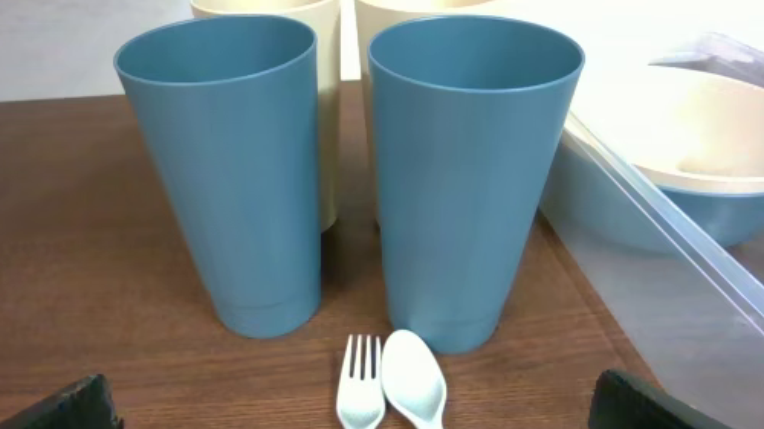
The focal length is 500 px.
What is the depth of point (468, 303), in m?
0.261
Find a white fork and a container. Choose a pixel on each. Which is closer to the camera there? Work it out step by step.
White fork: pixel (359, 388), depth ≈ 26.7 cm
Container: pixel (729, 313), depth ≈ 20.6 cm
Depths: 20.6 < 26.7
Answer: container
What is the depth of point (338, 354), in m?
0.293
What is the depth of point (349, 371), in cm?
27.9
